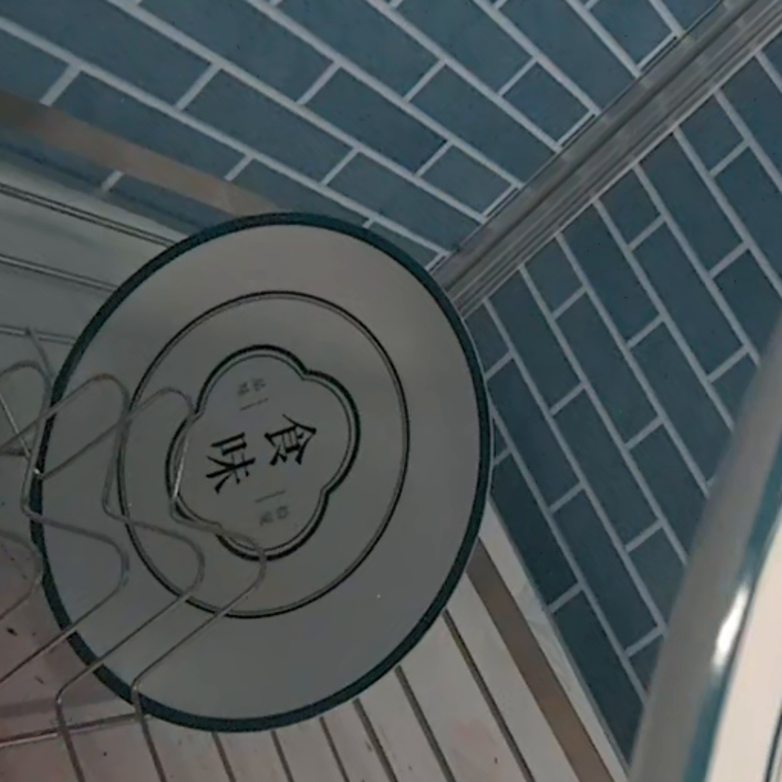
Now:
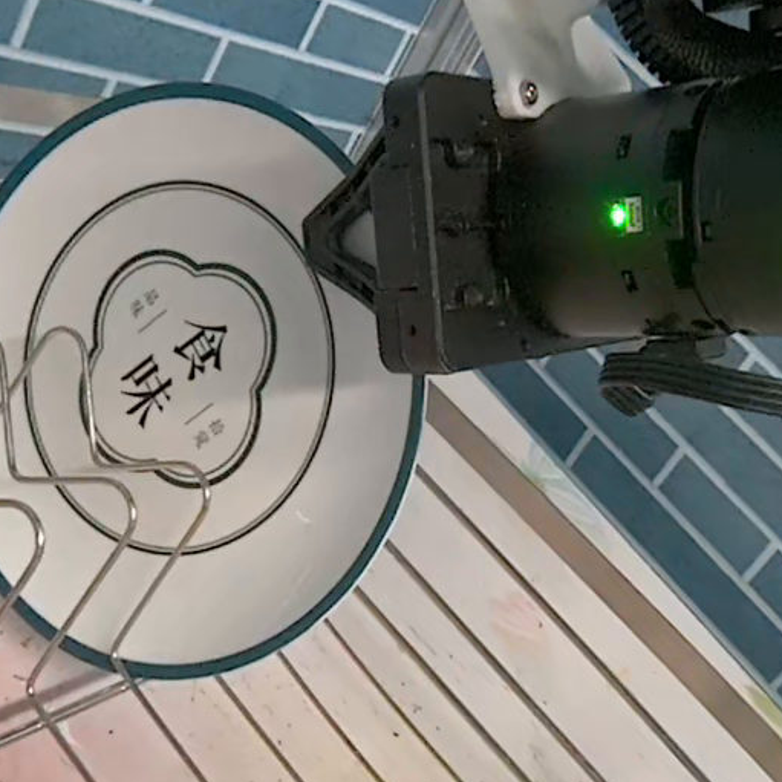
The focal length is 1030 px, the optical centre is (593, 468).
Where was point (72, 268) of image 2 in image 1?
[196, 340]
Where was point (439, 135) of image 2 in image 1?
moved
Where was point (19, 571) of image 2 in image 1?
[81, 593]
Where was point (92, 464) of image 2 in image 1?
[165, 515]
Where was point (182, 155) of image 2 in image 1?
[323, 276]
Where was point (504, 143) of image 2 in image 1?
moved
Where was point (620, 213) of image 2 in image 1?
moved
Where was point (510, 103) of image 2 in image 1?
moved
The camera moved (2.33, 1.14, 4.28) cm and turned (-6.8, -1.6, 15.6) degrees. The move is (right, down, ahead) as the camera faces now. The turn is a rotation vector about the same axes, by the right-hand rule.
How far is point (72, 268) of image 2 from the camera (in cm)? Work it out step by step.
Same point in image 1: (196, 340)
Lens distortion: small, but non-square pixels can throw off triangulation
Depth ~ 33.1 cm
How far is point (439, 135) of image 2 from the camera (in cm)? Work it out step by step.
Same point in image 1: it moved, so can't triangulate
Depth ~ 22.8 cm
